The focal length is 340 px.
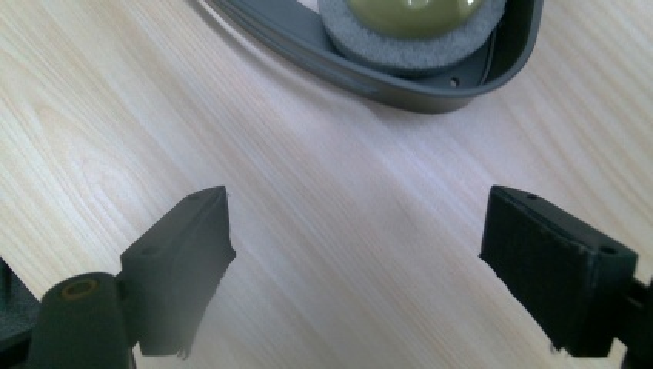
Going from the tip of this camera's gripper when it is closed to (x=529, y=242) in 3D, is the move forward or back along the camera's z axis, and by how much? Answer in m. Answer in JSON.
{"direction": "back", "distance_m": 0.033}

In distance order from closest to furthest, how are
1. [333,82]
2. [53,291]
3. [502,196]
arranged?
[53,291] → [502,196] → [333,82]

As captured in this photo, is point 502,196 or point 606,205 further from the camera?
point 606,205

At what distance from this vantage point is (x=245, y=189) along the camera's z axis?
0.563ft

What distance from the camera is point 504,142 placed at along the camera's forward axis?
0.531 feet

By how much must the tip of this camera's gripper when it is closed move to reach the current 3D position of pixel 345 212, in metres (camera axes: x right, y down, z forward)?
(0.001, 0.008, 0.057)

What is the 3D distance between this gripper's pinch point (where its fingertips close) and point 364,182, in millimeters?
56

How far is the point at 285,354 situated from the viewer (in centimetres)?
17.6

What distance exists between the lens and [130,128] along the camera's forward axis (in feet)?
0.571

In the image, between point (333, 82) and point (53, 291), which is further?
point (333, 82)

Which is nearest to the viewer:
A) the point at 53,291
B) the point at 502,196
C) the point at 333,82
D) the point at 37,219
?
the point at 53,291

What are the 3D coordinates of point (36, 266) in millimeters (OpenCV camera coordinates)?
(-159, 45, 182)

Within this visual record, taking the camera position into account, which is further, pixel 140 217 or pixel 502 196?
pixel 140 217

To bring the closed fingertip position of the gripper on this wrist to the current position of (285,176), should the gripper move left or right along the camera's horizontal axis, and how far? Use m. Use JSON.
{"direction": "left", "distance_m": 0.029}

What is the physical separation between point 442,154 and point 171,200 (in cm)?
14.0

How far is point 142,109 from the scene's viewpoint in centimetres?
17.3

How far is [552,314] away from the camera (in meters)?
0.073

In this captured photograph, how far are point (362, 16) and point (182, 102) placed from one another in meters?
0.099

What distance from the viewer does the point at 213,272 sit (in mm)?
87

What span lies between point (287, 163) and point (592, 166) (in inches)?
5.83

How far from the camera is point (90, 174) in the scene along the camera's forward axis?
0.177m

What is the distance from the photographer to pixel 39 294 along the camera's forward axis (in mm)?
183

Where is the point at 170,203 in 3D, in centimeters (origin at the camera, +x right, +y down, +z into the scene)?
(-8.2, 1.0, 17.5)

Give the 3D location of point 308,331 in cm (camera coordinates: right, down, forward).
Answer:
(-0.9, 7.7, 17.4)

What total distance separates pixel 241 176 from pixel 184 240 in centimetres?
10.2

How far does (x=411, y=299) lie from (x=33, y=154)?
0.214 meters

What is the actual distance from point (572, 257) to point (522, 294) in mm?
20
